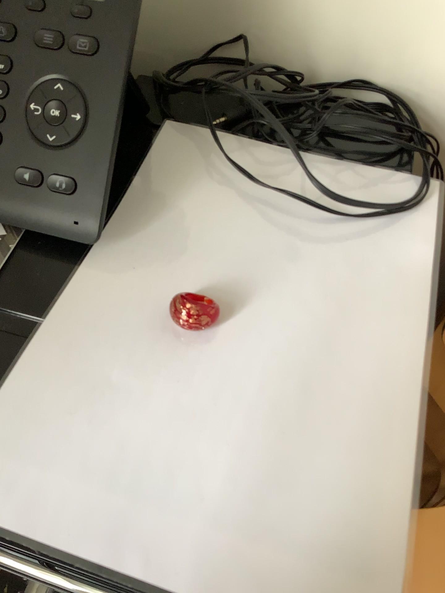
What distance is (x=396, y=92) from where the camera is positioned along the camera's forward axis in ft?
1.35

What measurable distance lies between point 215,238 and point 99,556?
0.19m

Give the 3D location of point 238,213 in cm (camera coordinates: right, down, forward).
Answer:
(1, -5, 34)

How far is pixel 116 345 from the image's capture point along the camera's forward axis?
10.9 inches

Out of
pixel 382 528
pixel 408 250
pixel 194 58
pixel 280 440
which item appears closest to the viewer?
pixel 382 528

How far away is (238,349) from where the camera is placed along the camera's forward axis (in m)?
0.27

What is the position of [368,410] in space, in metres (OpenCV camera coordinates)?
(0.08, 0.06, 0.25)

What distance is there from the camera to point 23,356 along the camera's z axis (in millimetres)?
275

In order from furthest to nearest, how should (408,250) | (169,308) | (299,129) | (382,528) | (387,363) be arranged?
1. (299,129)
2. (408,250)
3. (169,308)
4. (387,363)
5. (382,528)

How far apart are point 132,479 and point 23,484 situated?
5 centimetres

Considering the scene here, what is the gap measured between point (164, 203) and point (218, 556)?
221 millimetres

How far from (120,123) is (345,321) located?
0.24m

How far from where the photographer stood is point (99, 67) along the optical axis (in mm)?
289

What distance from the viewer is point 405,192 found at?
347mm

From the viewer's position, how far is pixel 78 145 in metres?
0.30

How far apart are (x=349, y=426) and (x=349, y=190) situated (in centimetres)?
17

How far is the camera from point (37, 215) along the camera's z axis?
31cm

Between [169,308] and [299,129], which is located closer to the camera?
[169,308]

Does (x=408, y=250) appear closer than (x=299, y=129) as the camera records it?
Yes

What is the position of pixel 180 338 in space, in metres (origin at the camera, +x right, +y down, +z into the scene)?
(-0.02, 0.03, 0.28)

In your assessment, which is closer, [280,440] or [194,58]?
[280,440]

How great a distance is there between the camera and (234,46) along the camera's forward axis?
439mm

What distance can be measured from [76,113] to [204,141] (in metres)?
0.11
